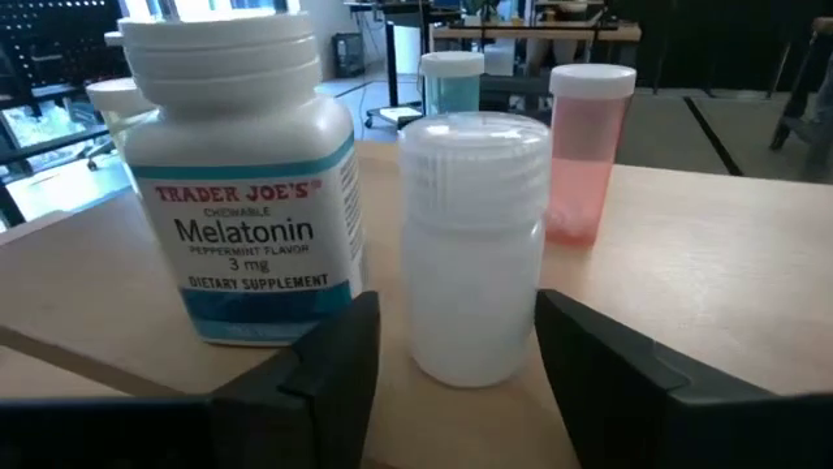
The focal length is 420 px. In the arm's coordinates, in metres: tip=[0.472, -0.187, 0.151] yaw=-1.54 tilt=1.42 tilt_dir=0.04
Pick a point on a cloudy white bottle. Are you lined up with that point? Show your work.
Cloudy white bottle: at (471, 248)
Spot straight below the gripper: (465, 307)
Offset right in the image ≈ 0.001 m
Offset up in the image ≈ -0.015 m, ignoring height (the point only appears above the landing spot because of the viewpoint)
Image right, in the arm's axes = (cos(yaw), sin(yaw)) = (cos(-1.54), sin(-1.54)) = (0.031, -1.000)
Image up, in the arm's axes = (-sin(yaw), cos(yaw)) = (1.000, 0.031)
Move = offset right × image right + offset up × image up = 0.001 × (0.031, -1.000) + (-0.015) × (1.000, 0.031) = (-0.015, -0.001) m
Target = tip + move = (0.472, -0.187) + (-0.015, -0.001) = (0.457, -0.188) m
Distance to move = √((-0.015)² + (-0.001)²) = 0.015 m
Lined up (within 0.02 m)? 0.015 < 0.02, so yes
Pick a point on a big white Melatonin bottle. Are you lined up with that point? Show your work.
Big white Melatonin bottle: at (236, 176)
Spot straight below the gripper: (465, 307)
Offset right in the image ≈ -0.048 m
Offset up in the image ≈ -0.002 m
Image right, in the arm's axes = (cos(yaw), sin(yaw)) = (cos(-1.54), sin(-1.54)) = (0.031, -1.000)
Image up, in the arm's axes = (-sin(yaw), cos(yaw)) = (1.000, 0.031)
Move = offset right × image right + offset up × image up = -0.048 × (0.031, -1.000) + (-0.002) × (1.000, 0.031) = (-0.003, 0.048) m
Target = tip + move = (0.472, -0.187) + (-0.003, 0.048) = (0.469, -0.139) m
Distance to move = √((-0.003)² + 0.048²) = 0.048 m
Lined up (within 0.02 m)? 0.048 ≥ 0.02, so no
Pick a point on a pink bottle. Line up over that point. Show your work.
Pink bottle: at (586, 155)
Spot straight below the gripper: (465, 307)
Offset right in the image ≈ 0.047 m
Offset up in the image ≈ 0.057 m
Image right, in the arm's axes = (cos(yaw), sin(yaw)) = (cos(-1.54), sin(-1.54)) = (0.031, -1.000)
Image up, in the arm's axes = (-sin(yaw), cos(yaw)) = (1.000, 0.031)
Move = offset right × image right + offset up × image up = 0.047 × (0.031, -1.000) + 0.057 × (1.000, 0.031) = (0.058, -0.045) m
Target = tip + move = (0.472, -0.187) + (0.058, -0.045) = (0.530, -0.232) m
Distance to move = √(0.058² + (-0.045)²) = 0.073 m
Lined up already (within 0.02 m)? 0.073 ≥ 0.02, so no
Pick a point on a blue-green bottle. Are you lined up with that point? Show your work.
Blue-green bottle: at (452, 81)
Spot straight below the gripper: (465, 307)
Offset right in the image ≈ 0.003 m
Offset up in the image ≈ 0.095 m
Image right, in the arm's axes = (cos(yaw), sin(yaw)) = (cos(-1.54), sin(-1.54)) = (0.031, -1.000)
Image up, in the arm's axes = (-sin(yaw), cos(yaw)) = (1.000, 0.031)
Move = offset right × image right + offset up × image up = 0.003 × (0.031, -1.000) + 0.095 × (1.000, 0.031) = (0.095, 0.000) m
Target = tip + move = (0.472, -0.187) + (0.095, 0.000) = (0.567, -0.187) m
Distance to move = √(0.095² + 0.000²) = 0.095 m
Lined up (within 0.02 m)? 0.095 ≥ 0.02, so no
